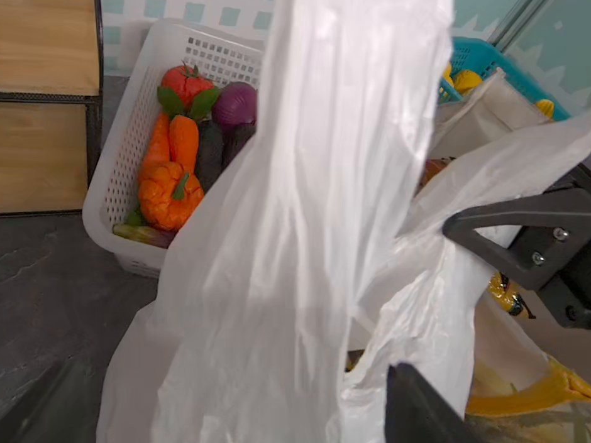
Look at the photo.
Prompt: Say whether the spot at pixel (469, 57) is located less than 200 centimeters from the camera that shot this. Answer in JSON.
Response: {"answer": true}

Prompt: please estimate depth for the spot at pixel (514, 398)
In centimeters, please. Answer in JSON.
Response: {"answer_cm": 37.4}

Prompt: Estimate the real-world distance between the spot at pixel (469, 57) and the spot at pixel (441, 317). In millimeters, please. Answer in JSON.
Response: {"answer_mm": 778}

